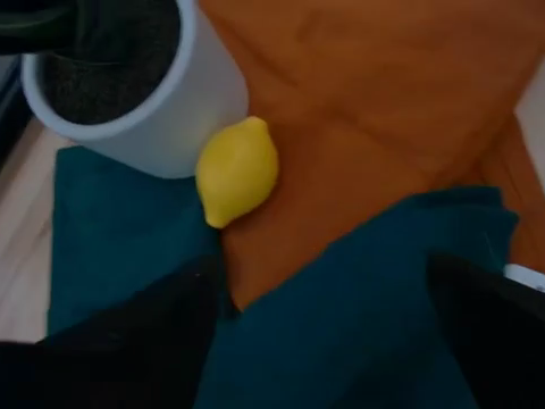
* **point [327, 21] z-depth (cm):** 21.8
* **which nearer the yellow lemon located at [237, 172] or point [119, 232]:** yellow lemon located at [237, 172]
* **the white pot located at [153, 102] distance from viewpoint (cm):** 16.9
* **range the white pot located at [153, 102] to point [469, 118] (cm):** 15.0
